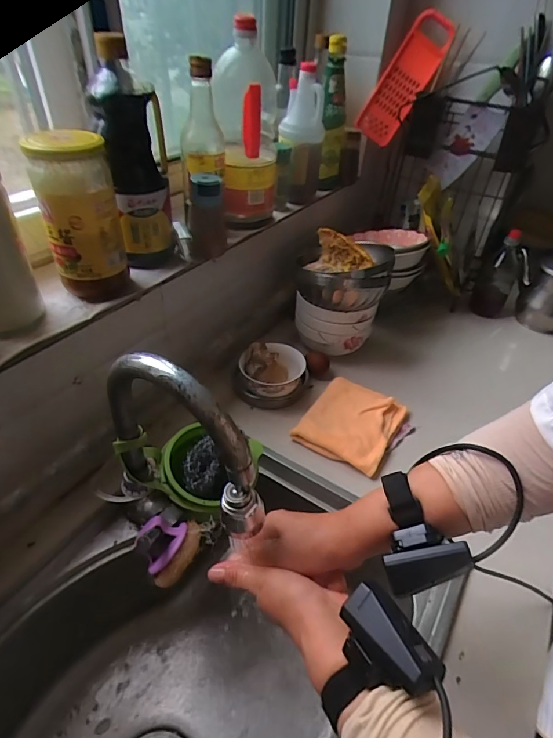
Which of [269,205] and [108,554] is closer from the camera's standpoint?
[108,554]

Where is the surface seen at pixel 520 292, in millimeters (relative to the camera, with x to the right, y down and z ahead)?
(566, -178, 989)

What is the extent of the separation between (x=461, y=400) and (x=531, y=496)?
2.674 ft

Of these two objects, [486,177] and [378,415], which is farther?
[486,177]

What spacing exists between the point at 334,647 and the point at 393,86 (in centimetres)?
106.6

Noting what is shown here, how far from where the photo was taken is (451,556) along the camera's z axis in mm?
339

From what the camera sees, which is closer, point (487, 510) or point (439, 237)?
point (487, 510)

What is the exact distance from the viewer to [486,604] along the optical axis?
1.581 ft

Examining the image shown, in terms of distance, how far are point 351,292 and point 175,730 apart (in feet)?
2.184

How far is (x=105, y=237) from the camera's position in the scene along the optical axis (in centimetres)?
49.6

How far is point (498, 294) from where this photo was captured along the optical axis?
967mm

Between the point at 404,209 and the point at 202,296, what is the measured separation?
582mm

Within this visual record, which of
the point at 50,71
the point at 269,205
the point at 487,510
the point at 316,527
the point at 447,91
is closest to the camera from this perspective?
the point at 487,510

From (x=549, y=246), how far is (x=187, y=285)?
3.209ft

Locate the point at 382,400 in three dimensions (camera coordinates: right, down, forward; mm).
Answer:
(178, 52, 708)

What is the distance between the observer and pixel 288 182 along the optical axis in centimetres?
81.7

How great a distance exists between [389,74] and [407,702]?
110.9 cm

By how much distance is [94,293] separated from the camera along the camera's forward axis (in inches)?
21.05

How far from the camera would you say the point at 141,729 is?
52.8cm

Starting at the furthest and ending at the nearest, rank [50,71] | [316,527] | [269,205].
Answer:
1. [269,205]
2. [50,71]
3. [316,527]

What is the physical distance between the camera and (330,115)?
839 mm

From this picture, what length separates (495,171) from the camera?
929 millimetres

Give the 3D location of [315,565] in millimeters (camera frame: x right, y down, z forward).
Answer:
(35, 180, 381)
